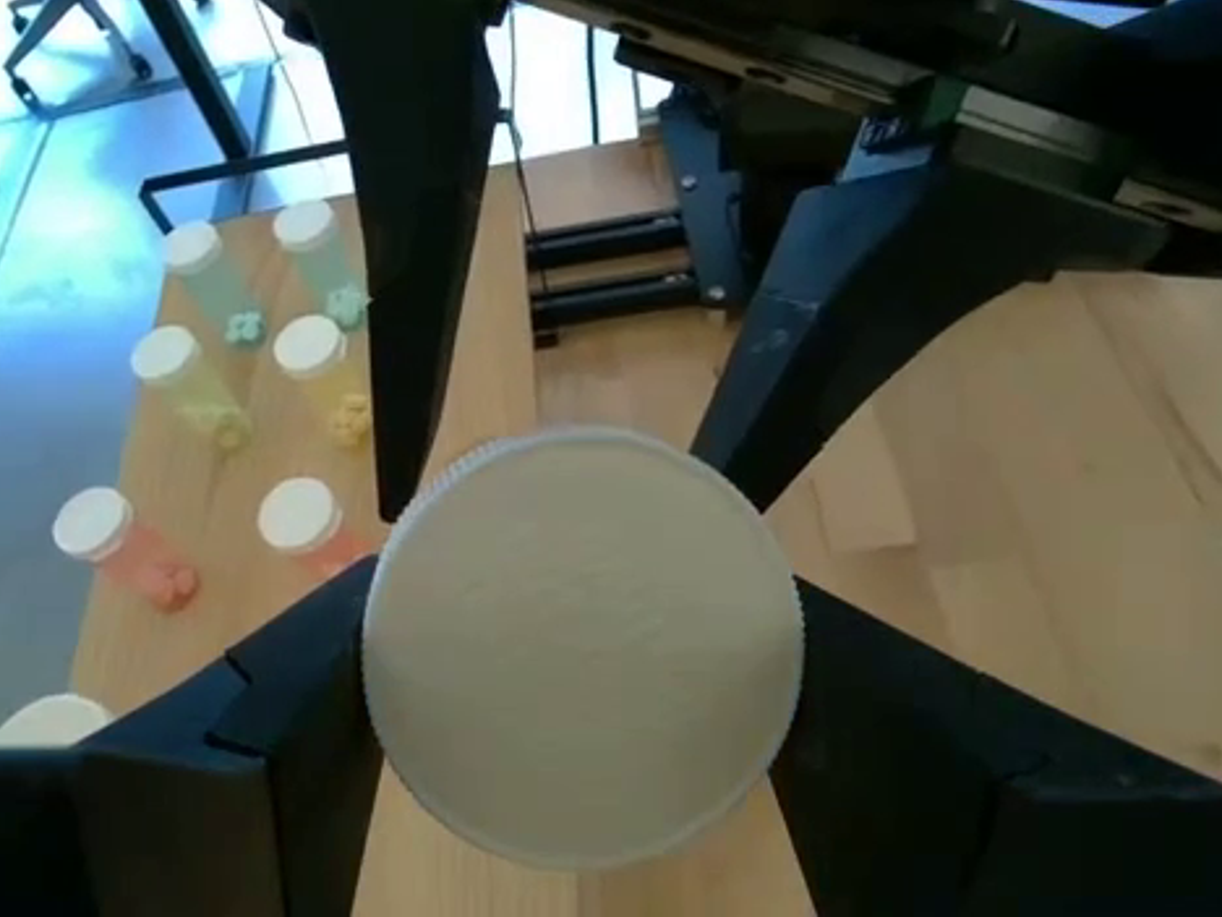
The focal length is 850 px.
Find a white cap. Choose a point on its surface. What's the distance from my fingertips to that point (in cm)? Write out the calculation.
Where the fingertips would meet: pixel (581, 604), depth ≈ 11.0 cm
White cap: pixel (92, 521), depth ≈ 30.3 cm
Ahead = object depth − fingertip depth = 30.3 − 11.0 = 19.3 cm
Right of the fingertips ≈ -15.7 cm
Down from the fingertips ≈ 0.4 cm
Straight-line distance = √(ahead² + right² + down²) = √(19.3² + (-15.7)² + 0.4²) = 24.9 cm
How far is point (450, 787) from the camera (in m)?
0.096
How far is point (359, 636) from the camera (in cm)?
8.2
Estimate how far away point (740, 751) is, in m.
0.096
